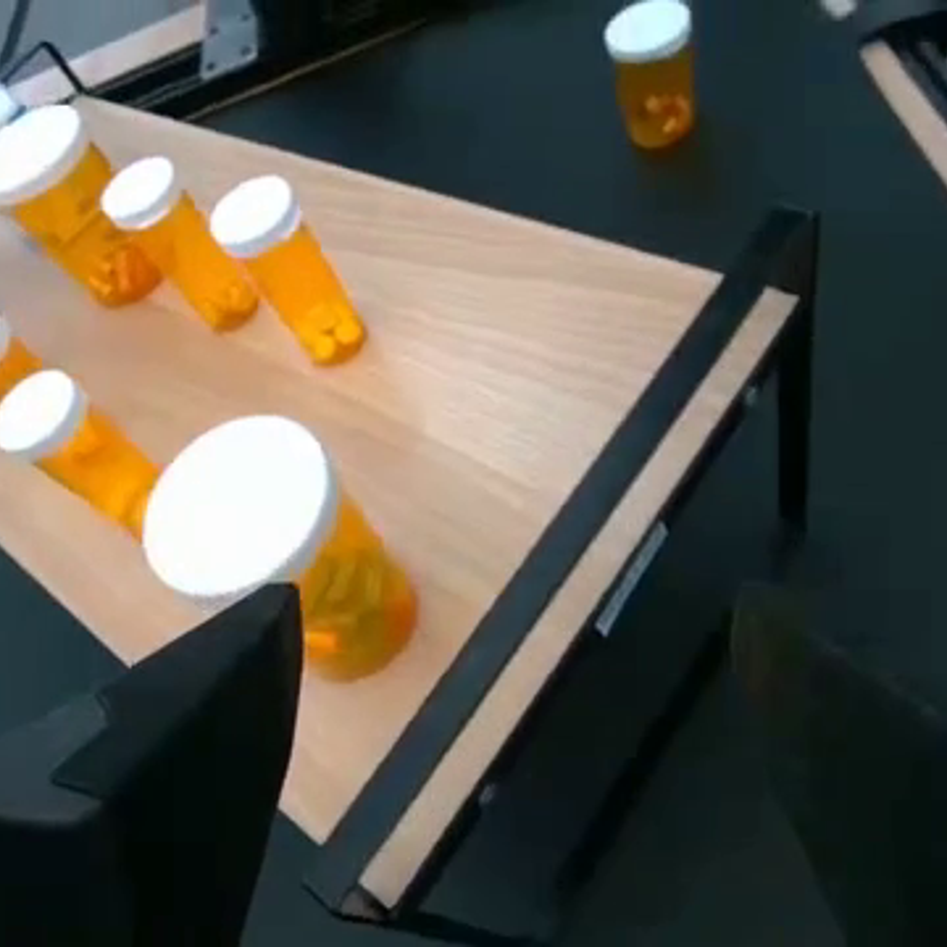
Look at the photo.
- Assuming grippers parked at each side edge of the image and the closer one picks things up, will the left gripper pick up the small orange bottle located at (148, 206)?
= yes
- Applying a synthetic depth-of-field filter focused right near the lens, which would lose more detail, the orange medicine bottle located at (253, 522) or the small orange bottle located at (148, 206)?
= the small orange bottle
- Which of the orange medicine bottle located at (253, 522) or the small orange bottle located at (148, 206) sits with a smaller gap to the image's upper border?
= the small orange bottle
